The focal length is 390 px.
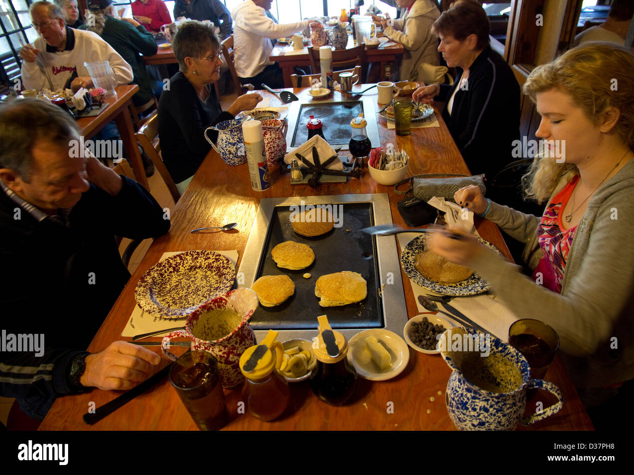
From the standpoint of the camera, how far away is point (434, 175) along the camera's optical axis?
1.67 meters

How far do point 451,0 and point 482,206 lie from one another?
15.3ft

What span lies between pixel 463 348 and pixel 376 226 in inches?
24.6

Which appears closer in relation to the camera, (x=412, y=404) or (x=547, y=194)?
(x=412, y=404)

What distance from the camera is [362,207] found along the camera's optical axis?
1.64 meters

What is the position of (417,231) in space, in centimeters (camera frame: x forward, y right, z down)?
(140, 36, -2)

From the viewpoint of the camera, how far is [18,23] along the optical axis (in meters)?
5.01

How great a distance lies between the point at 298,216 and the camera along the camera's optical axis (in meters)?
1.57

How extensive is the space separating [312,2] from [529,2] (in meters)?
4.56

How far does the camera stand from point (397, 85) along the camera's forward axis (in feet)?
9.26

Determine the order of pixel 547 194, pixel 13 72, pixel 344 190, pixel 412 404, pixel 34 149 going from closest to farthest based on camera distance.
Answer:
1. pixel 412 404
2. pixel 34 149
3. pixel 547 194
4. pixel 344 190
5. pixel 13 72

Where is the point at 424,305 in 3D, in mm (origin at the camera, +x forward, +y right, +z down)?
(1148, 316, 198)

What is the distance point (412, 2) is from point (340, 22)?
3.04ft

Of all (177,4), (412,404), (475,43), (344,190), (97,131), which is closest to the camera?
(412,404)

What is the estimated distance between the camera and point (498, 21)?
475 centimetres

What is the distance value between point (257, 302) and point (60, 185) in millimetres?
781

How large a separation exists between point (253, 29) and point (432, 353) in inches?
166

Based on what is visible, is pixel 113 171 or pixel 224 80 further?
pixel 224 80

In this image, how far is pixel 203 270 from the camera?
136 cm

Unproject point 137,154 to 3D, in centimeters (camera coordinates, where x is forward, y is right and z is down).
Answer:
(309, -142, -65)

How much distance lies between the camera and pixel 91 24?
4327 mm

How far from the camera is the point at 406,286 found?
1.23m

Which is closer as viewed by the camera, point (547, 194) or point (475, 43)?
point (547, 194)
